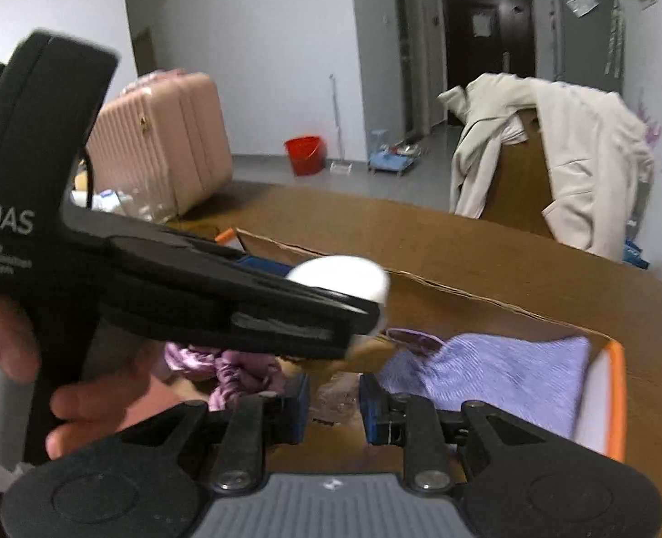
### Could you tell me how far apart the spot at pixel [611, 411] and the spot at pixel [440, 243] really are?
I get 287 mm.

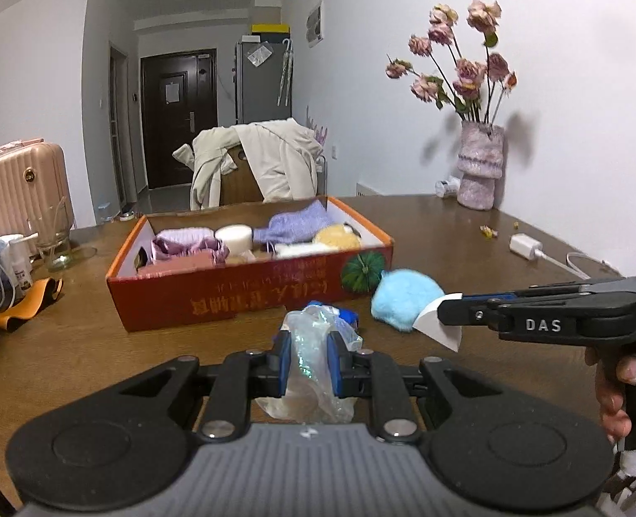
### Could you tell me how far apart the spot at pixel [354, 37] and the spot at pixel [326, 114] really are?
I get 678 mm.

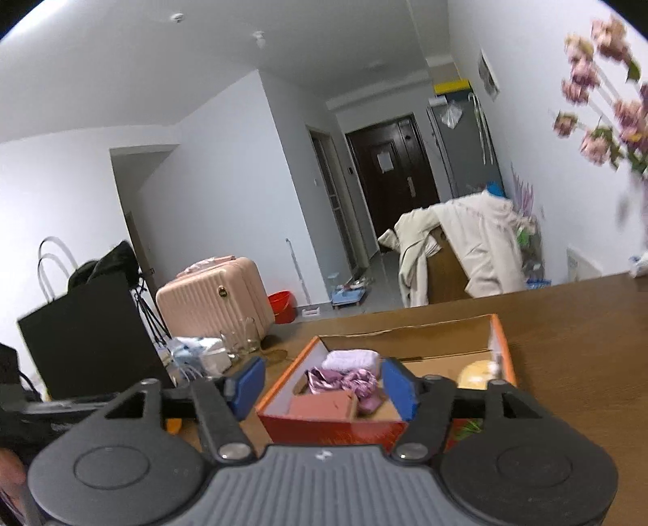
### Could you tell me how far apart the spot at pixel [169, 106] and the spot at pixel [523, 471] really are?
I get 3677 mm.

